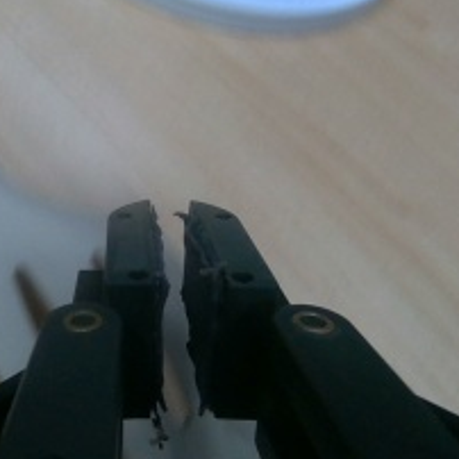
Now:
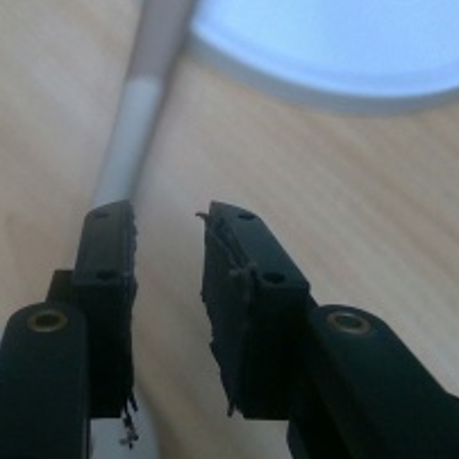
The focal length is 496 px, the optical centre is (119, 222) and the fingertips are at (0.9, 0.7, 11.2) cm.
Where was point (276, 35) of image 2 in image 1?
out of view
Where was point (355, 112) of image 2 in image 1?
[242, 27]
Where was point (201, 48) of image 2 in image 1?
out of view
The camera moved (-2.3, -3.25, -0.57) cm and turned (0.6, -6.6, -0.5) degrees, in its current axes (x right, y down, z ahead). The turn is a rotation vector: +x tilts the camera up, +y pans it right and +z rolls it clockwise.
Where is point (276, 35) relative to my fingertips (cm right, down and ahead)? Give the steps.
In image 1: out of view, so can't triangulate
Depth ≈ 20.6 cm
Right of the camera = (x - centre x) * depth / focal length = (276 - 119) * 20.6 / 496 = 6.5 cm
Down from the camera = (y - centre y) * depth / focal length = (35 - 222) * 20.6 / 496 = -7.8 cm
From the fingertips = (right, down, depth) - fingertips = (6.5, -7.8, 20.6) - (0.9, 0.7, 11.2) = (5.6, -8.5, 9.4) cm
Between the fingers? no
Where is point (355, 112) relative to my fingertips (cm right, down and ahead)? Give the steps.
In image 1: (242, 27)
Lens distortion: small
Corrected for the turn = (242, 27) rotated by (-0.6, 6.6, 0.5) degrees = (306, 27)
Parallax in y = 27 - 112 = -85 px
Pixels from centre = 27 - 222 = -195 px
Depth = (focal length * move down - pixels from centre * move ahead) / parallax = (496 * (-3.25) - (-195) * (-0.57)) / (-85) = (-1612 - 111.15) / (-85) = -1723.15 / (-85) = 20.3 cm
Right of the camera = (x - centre x) * depth / focal length = (355 - 119) * 20.3 / 496 = 9.7 cm
Down from the camera = (y - centre y) * depth / focal length = (112 - 222) * 20.3 / 496 = -4.5 cm
From the fingertips = (right, down, depth) - fingertips = (9.7, -4.5, 20.3) - (0.9, 0.7, 11.2) = (8.8, -5.2, 9.1) cm
Between the fingers? no
